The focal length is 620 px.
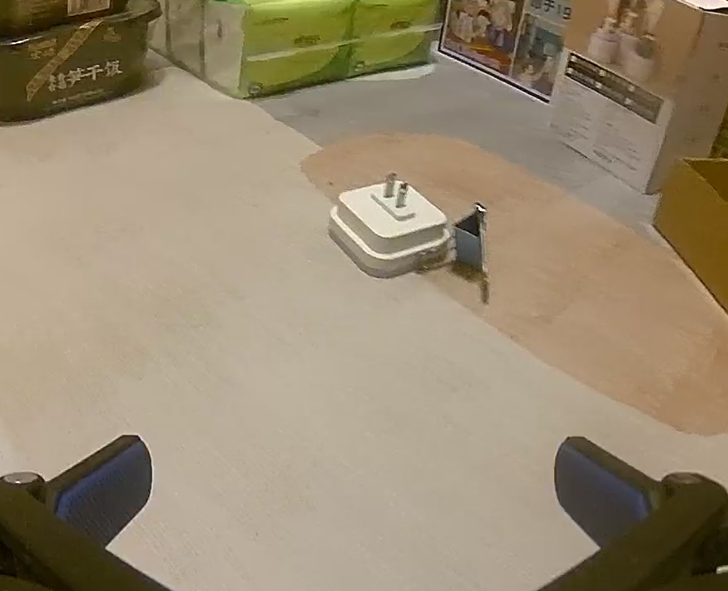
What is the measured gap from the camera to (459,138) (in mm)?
550

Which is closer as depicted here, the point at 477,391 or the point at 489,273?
the point at 477,391

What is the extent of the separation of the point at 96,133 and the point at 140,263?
0.196 meters

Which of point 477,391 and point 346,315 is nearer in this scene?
point 477,391

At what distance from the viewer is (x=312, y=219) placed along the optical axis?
1.387 feet

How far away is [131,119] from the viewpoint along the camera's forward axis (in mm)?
513

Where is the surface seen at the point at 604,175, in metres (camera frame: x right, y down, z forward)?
(0.221, -0.110, 0.534)

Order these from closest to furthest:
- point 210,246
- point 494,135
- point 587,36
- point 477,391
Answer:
point 477,391 < point 210,246 < point 587,36 < point 494,135

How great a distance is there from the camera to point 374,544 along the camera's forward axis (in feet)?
0.805

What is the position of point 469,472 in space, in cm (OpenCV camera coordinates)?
(4.9, 8.3, 28.0)

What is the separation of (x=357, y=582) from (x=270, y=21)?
476 millimetres

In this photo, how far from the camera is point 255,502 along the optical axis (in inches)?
10.01

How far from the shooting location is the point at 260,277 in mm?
370

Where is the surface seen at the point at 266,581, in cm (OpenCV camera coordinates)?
(-3.8, 11.4, 22.7)

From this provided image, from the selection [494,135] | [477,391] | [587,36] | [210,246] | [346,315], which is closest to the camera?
[477,391]

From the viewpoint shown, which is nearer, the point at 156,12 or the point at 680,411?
the point at 680,411

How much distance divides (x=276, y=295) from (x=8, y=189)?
0.785 feet

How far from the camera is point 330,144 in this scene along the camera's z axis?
510 mm

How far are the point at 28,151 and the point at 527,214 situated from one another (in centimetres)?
41.0

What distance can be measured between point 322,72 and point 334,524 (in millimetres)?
475

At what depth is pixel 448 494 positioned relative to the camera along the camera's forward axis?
269mm

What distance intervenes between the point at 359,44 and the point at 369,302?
1.191 ft

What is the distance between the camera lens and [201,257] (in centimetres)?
37.6
